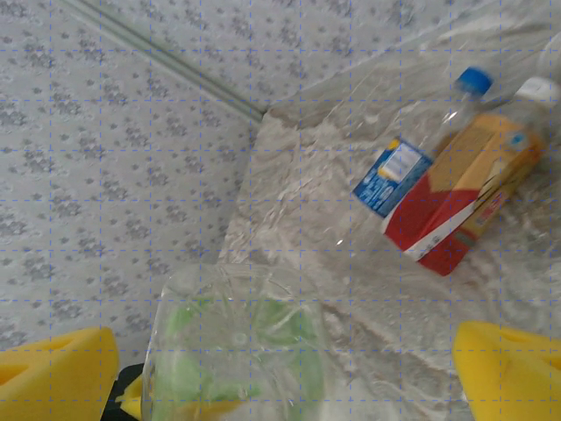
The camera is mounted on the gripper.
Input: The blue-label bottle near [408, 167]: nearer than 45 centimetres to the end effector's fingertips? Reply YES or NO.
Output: YES
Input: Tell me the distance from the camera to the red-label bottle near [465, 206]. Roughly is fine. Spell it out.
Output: twenty-eight centimetres
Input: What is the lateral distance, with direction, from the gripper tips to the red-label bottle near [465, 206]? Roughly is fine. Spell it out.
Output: right by fifteen centimetres
